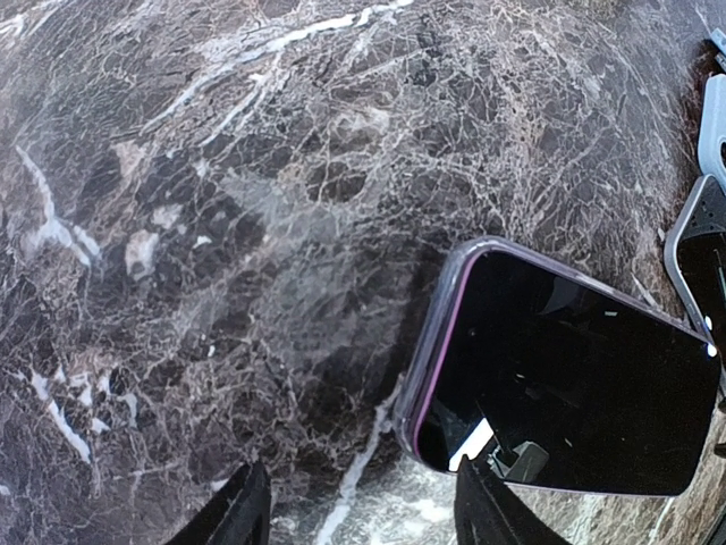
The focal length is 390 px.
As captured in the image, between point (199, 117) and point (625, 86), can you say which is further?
point (625, 86)

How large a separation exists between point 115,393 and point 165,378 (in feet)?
0.07

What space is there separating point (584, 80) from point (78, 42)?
0.756 ft

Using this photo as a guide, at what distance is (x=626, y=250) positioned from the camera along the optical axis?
137mm

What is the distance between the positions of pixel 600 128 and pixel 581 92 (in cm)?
1.9

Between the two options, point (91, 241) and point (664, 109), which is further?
point (664, 109)

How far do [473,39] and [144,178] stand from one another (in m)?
0.14

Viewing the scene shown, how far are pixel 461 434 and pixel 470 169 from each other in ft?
0.29

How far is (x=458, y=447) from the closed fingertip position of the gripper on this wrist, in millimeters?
32

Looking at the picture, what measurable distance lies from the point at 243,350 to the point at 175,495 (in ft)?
0.20

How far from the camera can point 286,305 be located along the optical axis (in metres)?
0.12

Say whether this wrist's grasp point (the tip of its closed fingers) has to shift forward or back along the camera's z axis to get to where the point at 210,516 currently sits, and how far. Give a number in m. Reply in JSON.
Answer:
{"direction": "back", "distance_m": 0.029}

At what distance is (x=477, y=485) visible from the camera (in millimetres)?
76

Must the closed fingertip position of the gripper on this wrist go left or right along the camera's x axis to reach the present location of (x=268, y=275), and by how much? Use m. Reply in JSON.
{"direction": "left", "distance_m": 0.029}

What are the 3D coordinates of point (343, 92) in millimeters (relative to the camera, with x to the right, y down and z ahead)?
(-4, -65, 130)

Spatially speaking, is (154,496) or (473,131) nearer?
(154,496)

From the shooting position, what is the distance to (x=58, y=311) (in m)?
0.11

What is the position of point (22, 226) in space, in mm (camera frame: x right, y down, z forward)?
(-128, -18, 112)

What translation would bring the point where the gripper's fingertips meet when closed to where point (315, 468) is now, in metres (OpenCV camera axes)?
(-0.015, 0.009, 0.024)

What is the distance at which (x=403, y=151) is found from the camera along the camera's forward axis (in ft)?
0.43

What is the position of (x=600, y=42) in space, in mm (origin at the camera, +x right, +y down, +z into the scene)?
(128, -120, 149)

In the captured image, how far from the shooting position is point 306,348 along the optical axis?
0.12 metres

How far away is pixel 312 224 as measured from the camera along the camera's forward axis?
0.12 m

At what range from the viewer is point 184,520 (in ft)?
0.36

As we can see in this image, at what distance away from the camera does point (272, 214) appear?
123 mm
